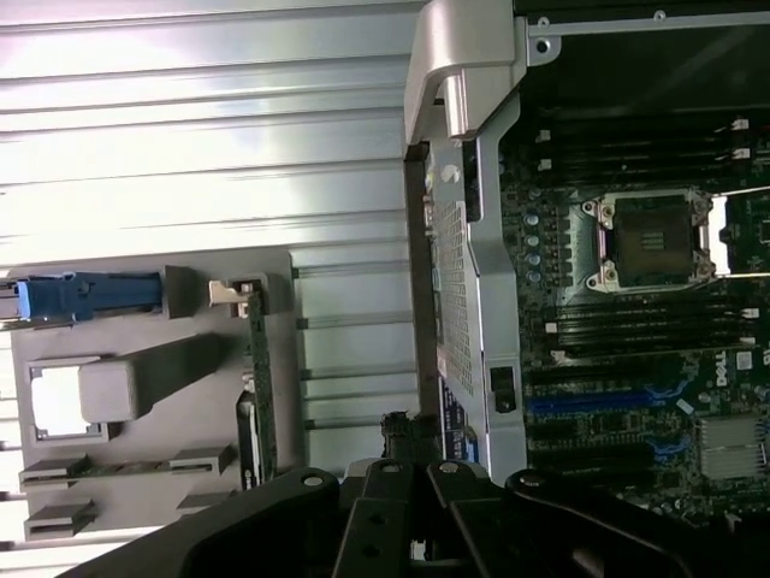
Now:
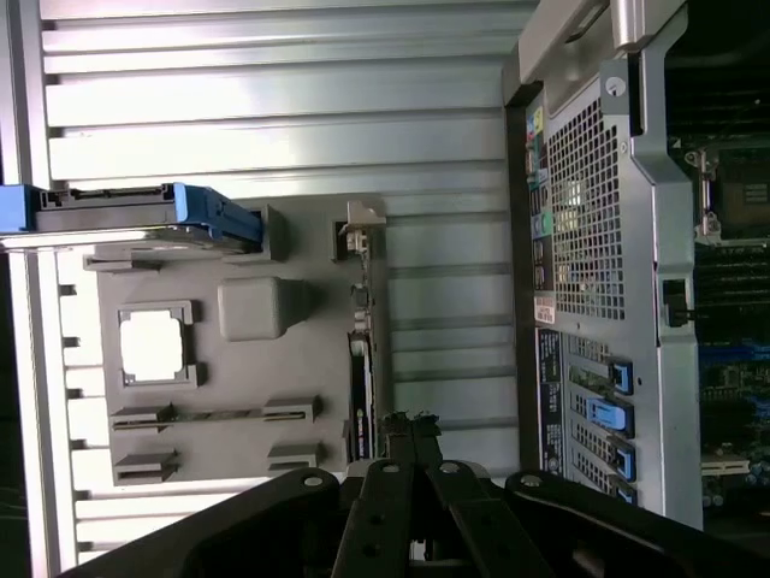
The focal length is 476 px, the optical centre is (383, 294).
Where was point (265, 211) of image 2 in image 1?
[163, 272]
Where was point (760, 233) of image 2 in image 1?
[658, 280]
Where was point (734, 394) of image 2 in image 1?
[636, 438]
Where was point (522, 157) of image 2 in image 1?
[422, 209]
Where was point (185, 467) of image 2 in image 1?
[101, 517]
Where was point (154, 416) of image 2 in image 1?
[65, 471]
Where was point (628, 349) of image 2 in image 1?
[475, 426]
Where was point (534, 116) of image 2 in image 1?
[428, 172]
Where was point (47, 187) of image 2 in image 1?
out of view
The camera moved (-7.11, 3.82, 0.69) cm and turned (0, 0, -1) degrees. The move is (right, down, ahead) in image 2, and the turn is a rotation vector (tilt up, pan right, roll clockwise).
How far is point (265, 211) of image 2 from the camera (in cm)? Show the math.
Same point in image 1: (163, 272)
Lens distortion: small
Corrected for the turn = (163, 272) rotated by (0, 0, 1) degrees = (163, 268)
Parallax in x = 163 − 265 = -102 px
Pixels from centre = 163 − 383 = -220 px
Depth = (focal length × move right − pixels from centre × move ahead) / parallax = (476 × (-7.11) − (-220) × 0.69) / (-102) = (-3384.36 − (-151.8)) / (-102) = -3232.56 / (-102) = 31.7 cm
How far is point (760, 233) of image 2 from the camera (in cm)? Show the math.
Same point in image 1: (658, 280)
Lens distortion: small
Corrected for the turn = (658, 280) rotated by (0, 0, 1) degrees = (658, 285)
Parallax in x = 658 − 760 = -102 px
Pixels from centre = 658 − 383 = 275 px
Depth = (focal length × move right − pixels from centre × move ahead) / parallax = (476 × (-7.11) − 275 × 0.69) / (-102) = (-3384.36 − 189.75) / (-102) = -3574.11 / (-102) = 35.0 cm
